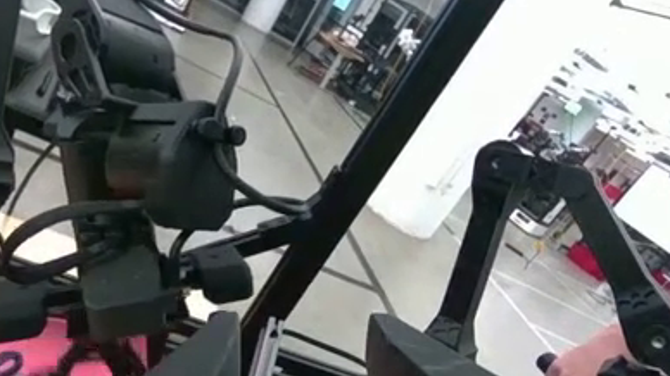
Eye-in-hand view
Prompt: Could you work out the distance between pixel (92, 38) and pixel (258, 140)?
(A) 6.79 m (B) 1.31 m (C) 3.93 m (D) 2.27 m
Response: (C) 3.93 m

Prompt: Could you estimate how far pixel (258, 140) is from the camera?
(A) 1.96 m (B) 4.23 m
Response: (B) 4.23 m

Prompt: Check whether the distance from the camera to pixel (145, 288) exceeds 0.5 m.
(A) No (B) Yes
Response: (A) No

Prompt: Camera-to-pixel (92, 38) range?
(A) 0.65 m (B) 0.24 m (C) 0.46 m (D) 0.33 m
Response: (D) 0.33 m

Prompt: From this vantage point, how far off is pixel (358, 92)?
(A) 5.88 m (B) 12.41 m
Response: (A) 5.88 m

Prompt: Are the camera and pixel (641, 16) separated by more than 6.1 m?
(A) Yes (B) No
Response: (B) No

Prompt: Check whether the distance from the camera to pixel (594, 111) exceeds 10 m.
(A) Yes (B) No
Response: (B) No

